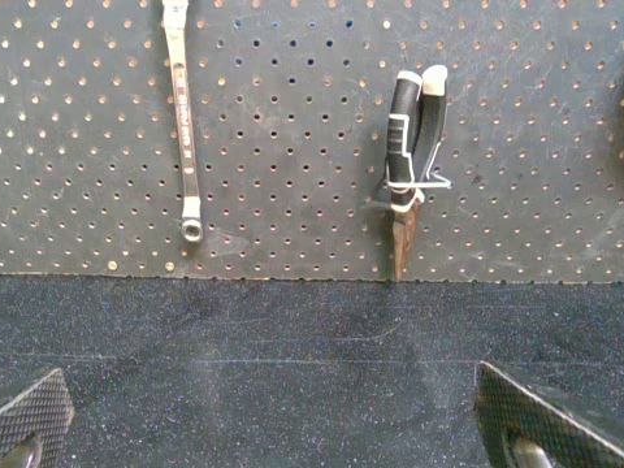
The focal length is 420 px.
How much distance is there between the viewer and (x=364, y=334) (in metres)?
0.328

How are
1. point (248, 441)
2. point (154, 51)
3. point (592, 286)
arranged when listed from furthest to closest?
point (592, 286), point (154, 51), point (248, 441)

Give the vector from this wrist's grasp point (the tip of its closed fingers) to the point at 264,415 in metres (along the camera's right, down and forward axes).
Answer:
(-0.018, 0.077, 0.164)

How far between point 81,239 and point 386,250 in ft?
0.881

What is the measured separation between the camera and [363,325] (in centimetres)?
33.7

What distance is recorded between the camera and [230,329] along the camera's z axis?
32.4 cm

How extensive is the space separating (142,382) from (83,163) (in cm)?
17.9

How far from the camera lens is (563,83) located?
1.073 ft

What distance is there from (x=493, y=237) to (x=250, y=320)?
218 mm

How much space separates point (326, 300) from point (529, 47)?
23.9 centimetres

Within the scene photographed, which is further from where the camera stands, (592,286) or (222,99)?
(592,286)

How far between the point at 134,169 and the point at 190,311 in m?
0.124

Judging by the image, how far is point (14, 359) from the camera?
0.910ft

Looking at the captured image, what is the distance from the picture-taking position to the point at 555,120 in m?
0.339

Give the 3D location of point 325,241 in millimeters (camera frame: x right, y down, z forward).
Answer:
(11, 6, 368)

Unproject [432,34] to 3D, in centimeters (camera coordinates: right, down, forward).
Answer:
(8.2, -13.9, 30.4)

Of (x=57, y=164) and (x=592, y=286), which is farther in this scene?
(x=592, y=286)

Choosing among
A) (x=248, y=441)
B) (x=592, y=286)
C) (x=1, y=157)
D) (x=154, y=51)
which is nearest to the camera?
(x=248, y=441)

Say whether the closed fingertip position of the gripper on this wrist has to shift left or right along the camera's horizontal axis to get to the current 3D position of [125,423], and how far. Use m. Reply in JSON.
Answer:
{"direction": "left", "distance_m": 0.103}

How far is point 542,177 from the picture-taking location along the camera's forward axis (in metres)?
0.358

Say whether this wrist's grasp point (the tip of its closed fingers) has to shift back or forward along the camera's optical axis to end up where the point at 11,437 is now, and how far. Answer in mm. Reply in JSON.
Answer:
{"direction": "back", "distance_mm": 22}

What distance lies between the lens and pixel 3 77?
286mm

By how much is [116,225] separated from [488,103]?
0.311 meters

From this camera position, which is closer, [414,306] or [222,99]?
[222,99]

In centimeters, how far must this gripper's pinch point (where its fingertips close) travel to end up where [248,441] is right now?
17.4

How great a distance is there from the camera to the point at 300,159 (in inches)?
13.18

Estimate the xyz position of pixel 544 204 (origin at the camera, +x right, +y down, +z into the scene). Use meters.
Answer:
(0.188, -0.024, 0.369)
